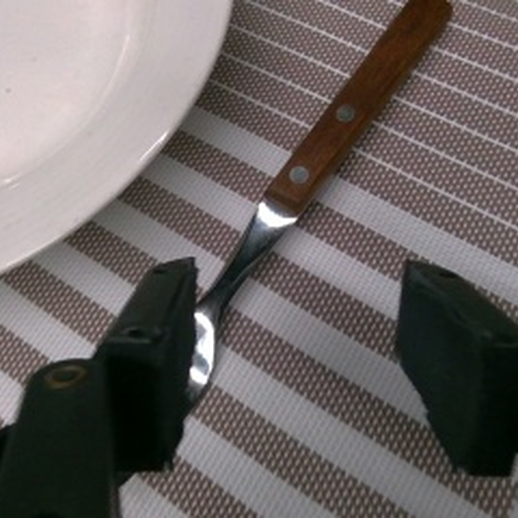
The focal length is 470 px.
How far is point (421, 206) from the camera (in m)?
0.156
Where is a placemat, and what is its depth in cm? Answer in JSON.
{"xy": [495, 184], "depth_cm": 15.5}
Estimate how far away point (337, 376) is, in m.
0.142
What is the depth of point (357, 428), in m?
0.137
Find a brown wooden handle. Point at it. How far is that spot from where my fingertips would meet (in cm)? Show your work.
Where the fingertips would meet: pixel (288, 294), depth ≈ 11.2 cm
Brown wooden handle: pixel (415, 26), depth ≈ 16.9 cm
Forward = object depth - fingertip depth = 16.9 - 11.2 = 5.7 cm
Right of the fingertips ≈ 5.1 cm
Down from the fingertips ≈ -9.3 cm
Total distance = sqrt(forward^2 + right^2 + down^2) = sqrt(5.7^2 + 5.1^2 + (-9.3)^2) = 12.0 cm
